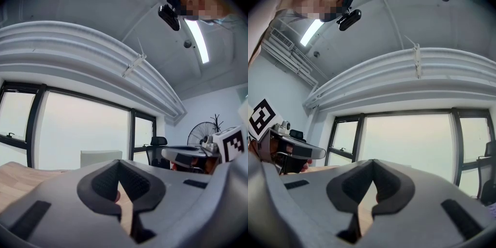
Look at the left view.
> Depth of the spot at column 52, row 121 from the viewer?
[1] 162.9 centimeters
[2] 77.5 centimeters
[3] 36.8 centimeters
2
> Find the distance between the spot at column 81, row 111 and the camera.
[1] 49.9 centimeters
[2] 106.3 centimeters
2
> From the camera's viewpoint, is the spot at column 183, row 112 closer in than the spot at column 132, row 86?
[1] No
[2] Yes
1
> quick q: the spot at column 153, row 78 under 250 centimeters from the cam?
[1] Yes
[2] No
1
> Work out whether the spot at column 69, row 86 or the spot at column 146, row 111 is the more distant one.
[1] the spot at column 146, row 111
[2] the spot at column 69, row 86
1
